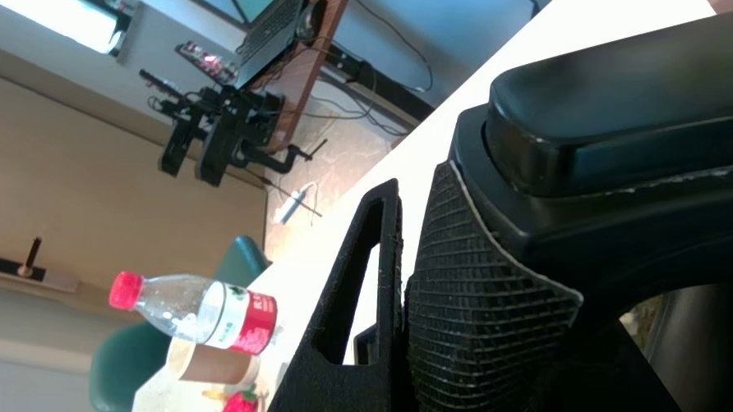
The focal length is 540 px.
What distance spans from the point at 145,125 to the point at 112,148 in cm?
30.9

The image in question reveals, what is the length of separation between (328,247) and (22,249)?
219.5cm

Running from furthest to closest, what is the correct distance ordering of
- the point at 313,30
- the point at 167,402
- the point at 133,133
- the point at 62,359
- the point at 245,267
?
the point at 133,133 → the point at 62,359 → the point at 245,267 → the point at 313,30 → the point at 167,402

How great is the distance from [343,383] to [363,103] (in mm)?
1499

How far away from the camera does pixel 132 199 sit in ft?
9.33

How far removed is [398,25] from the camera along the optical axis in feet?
6.00

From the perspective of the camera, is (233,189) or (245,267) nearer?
(245,267)

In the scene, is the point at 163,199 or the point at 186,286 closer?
the point at 186,286

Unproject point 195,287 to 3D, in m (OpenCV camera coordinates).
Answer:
(-0.164, 0.080, 0.528)

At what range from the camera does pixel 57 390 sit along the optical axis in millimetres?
1951

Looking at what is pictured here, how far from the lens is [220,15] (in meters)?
1.81

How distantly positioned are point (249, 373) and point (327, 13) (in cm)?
76.4

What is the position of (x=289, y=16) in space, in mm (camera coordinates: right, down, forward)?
(-176, -438, 1282)

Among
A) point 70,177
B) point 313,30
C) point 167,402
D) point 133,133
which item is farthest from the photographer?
point 133,133

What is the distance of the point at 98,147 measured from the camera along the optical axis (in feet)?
9.67

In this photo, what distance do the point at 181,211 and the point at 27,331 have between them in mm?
990

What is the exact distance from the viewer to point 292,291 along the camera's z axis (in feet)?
2.23

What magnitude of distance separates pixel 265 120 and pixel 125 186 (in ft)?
6.64

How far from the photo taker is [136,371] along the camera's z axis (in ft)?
4.72

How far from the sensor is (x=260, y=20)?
4.816ft

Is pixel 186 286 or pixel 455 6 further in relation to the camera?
pixel 455 6

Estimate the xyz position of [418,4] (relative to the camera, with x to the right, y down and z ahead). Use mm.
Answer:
(174, -663, 1792)

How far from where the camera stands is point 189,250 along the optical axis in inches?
110.86
